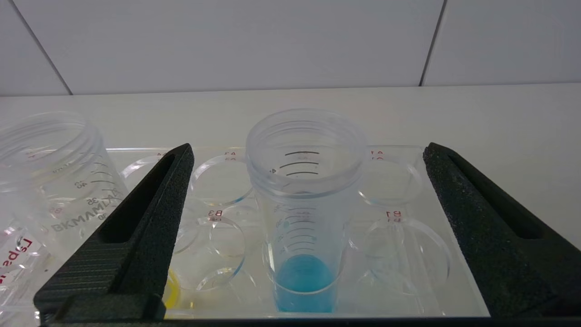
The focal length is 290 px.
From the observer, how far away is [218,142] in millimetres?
268

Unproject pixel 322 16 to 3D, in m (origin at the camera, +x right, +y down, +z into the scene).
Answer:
(0.033, -0.137, 0.275)

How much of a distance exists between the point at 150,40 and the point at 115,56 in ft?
0.15

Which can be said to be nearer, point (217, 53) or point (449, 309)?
point (449, 309)

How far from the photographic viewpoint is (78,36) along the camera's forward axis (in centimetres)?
29.4

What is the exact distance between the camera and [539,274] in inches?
2.46

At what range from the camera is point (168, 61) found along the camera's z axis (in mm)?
310

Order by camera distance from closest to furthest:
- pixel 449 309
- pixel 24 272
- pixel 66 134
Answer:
1. pixel 449 309
2. pixel 24 272
3. pixel 66 134

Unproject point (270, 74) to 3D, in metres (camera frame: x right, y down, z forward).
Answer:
(-0.018, -0.094, 0.317)

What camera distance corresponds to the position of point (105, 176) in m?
0.24

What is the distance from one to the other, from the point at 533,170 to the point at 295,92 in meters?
0.22

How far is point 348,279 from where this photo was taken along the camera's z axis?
0.572 ft

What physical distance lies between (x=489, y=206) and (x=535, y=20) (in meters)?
0.30

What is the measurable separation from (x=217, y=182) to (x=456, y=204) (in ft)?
0.58

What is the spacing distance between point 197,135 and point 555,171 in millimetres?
302

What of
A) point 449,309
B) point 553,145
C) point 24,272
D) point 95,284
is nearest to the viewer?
point 95,284

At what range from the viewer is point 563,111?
28.1 cm

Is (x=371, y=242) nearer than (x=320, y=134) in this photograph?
Yes

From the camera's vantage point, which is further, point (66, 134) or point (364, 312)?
point (66, 134)

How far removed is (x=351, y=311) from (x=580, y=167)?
8.79 inches

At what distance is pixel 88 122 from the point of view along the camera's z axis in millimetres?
299

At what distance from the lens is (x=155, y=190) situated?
0.09 meters

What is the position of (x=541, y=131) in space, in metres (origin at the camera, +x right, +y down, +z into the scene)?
(0.230, -0.027, 0.263)
